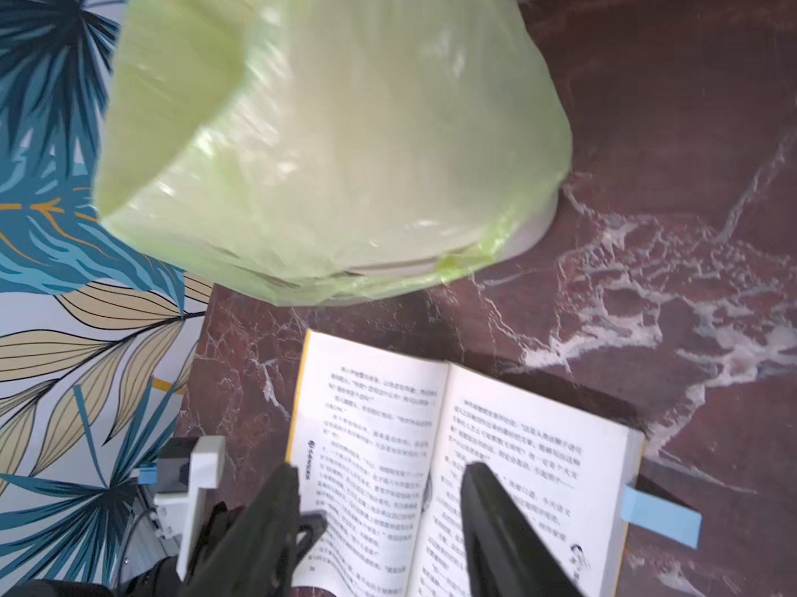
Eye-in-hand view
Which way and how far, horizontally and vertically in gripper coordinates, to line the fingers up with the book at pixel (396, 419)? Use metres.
To line the gripper up with the book at pixel (396, 419) in its own frame, it should move 0.013 metres to the right and 0.149 metres down.
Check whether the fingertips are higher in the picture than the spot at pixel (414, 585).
Yes.
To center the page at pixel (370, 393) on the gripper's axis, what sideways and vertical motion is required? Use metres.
Aligning the claw with the page at pixel (370, 393) in the end effector's frame takes 0.008 metres to the left and 0.139 metres down.
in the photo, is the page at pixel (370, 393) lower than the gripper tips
No.
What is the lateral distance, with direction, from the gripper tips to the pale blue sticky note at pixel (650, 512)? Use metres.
For the pale blue sticky note at pixel (650, 512): 0.170 metres to the right.
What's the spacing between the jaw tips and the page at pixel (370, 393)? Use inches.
My estimate: 8.7 inches.
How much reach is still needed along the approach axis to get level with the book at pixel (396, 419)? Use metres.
Looks like 0.156 metres.
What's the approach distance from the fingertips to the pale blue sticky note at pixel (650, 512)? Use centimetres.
Looks like 8.6 centimetres.
